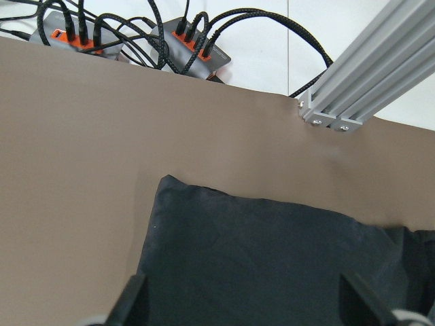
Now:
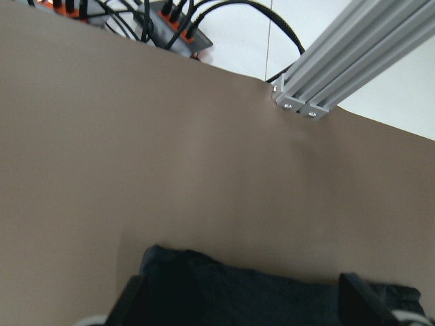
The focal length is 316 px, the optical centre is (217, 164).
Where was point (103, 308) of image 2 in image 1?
out of view
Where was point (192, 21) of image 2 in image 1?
[208, 38]
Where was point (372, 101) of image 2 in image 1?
[405, 102]
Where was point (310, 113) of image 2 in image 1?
[342, 127]
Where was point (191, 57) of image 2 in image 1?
[210, 77]
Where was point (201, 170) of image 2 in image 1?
hidden
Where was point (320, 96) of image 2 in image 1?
[352, 109]
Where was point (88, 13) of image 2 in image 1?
[102, 42]
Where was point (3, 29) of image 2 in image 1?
[18, 71]
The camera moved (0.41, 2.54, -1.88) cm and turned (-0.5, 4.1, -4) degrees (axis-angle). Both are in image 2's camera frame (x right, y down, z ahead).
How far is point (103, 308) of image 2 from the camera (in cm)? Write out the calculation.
Match in image 1: out of view, so can't triangulate
Depth by eye ≈ 23.7 cm
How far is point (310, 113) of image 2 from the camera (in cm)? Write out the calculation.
Match in image 1: (342, 127)
Lens distortion: small
Corrected for the turn = (342, 127) rotated by (0.5, -4.1, 4) degrees = (319, 133)
Disparity in y = 133 − 113 = 20 px
Pixels from centre = 133 − 164 = -31 px
Depth = (focal length × move down − pixels from centre × move ahead) / disparity = (316 × 2.54 − (-31) × (-1.88)) / 20 = (802.64 − 58.28) / 20 = 744.36 / 20 = 37.2 cm
